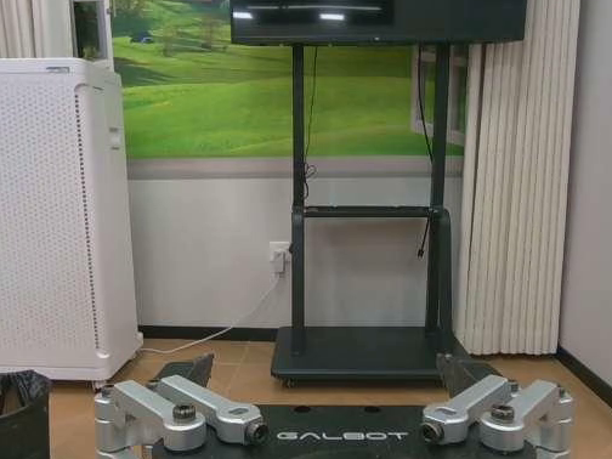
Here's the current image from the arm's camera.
Tell me how far into the scene the spot at (406, 335) sits, measured from the camera. Round it. Don't use digits. One hundred eighty-four centimetres
Which sits further from the lens, the spot at (294, 327) or the spot at (30, 60)? The spot at (294, 327)
Next: the spot at (39, 414) or the spot at (237, 123), which is closer to the camera? The spot at (39, 414)
What depth does the camera see the spot at (470, 217) at? Round it. Don't use digits. One hundred seventy-six centimetres
